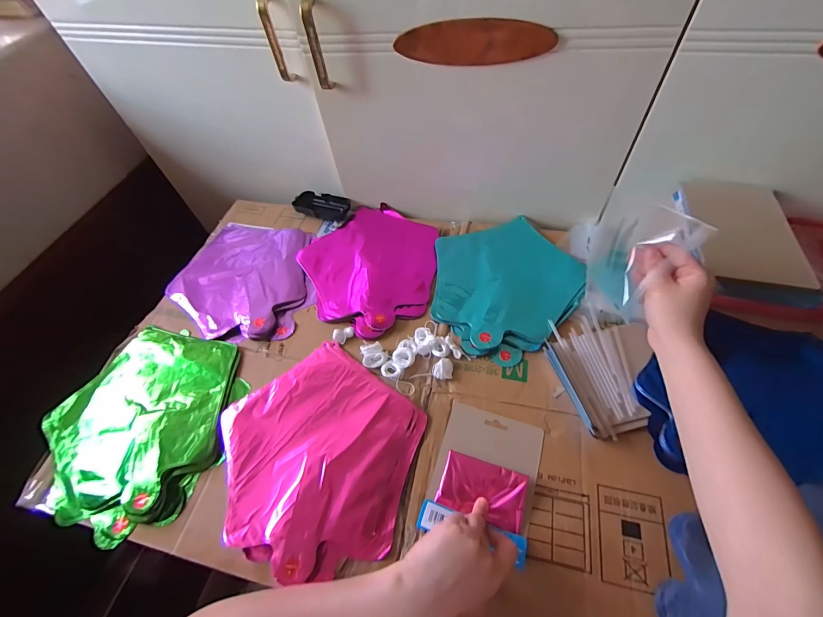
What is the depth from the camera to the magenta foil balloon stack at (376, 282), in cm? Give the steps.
Edges: (295, 258), (436, 258)
Real size across the view: about 23.5 cm
Size in the image = 436 - 295 = 141 px
Focal length: about 370 px
Distance from the camera = focal length * real size / size in the image = 370 * 23.5 / 141 = 61.7 cm
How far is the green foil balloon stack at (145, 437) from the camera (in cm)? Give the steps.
Edges: (54, 518), (239, 351)
Real size across the view: about 33.3 cm
Size in the image = sqrt((239 - 54)^2 + (518 - 351)^2) = 249 px
Distance from the camera = focal length * real size / size in the image = 370 * 33.3 / 249 = 49.5 cm
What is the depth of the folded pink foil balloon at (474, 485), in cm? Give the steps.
Edges: (441, 477), (525, 506)
Real size across the view: about 10.1 cm
Size in the image = sqrt((525 - 441)^2 + (506 - 477)^2) = 89 px
Distance from the camera = focal length * real size / size in the image = 370 * 10.1 / 89 = 42.0 cm
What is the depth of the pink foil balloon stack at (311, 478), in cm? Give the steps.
Edges: (324, 342), (323, 582)
Real size across the view: about 29.3 cm
Size in the image = sqrt((324 - 323)^2 + (582 - 342)^2) = 240 px
Distance from the camera = focal length * real size / size in the image = 370 * 29.3 / 240 = 45.2 cm
